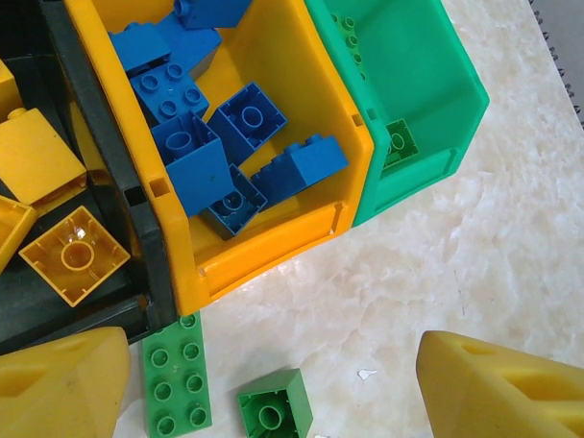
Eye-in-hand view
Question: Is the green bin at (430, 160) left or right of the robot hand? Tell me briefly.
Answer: It's right for the green bin at (430, 160).

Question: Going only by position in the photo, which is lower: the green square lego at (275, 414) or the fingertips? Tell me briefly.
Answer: The green square lego at (275, 414) is lower in the photo.

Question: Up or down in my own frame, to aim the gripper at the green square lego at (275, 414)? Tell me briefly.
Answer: You'd move down.

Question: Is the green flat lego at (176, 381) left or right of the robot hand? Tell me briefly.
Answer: It's left for the green flat lego at (176, 381).

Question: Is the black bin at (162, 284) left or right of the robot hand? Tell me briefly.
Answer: It's left for the black bin at (162, 284).

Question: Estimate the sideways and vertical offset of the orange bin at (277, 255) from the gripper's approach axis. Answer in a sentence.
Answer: It's 0.2 centimeters right and 4.5 centimeters down in the gripper's frame.

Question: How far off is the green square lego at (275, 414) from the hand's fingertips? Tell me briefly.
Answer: Close to 14.8 centimeters.

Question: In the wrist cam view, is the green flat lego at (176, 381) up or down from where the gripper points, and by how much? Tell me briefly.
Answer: 9.1 centimeters down in the tool frame.

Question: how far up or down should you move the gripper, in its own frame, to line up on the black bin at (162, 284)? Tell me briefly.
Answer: The gripper should go 2.9 centimeters down.

